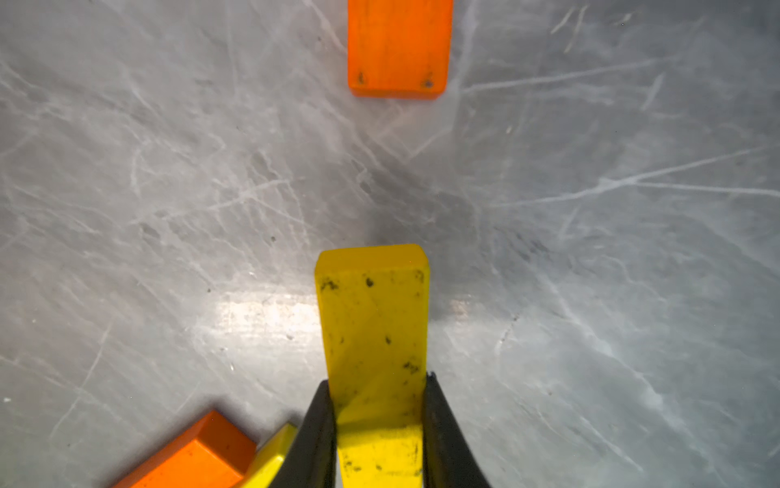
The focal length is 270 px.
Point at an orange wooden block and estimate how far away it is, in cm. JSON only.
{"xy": [399, 34], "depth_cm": 7.5}
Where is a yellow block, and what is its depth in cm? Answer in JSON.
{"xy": [372, 282], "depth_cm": 7.1}
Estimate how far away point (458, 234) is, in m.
0.106
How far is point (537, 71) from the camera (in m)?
0.091
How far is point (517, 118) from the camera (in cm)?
9.5
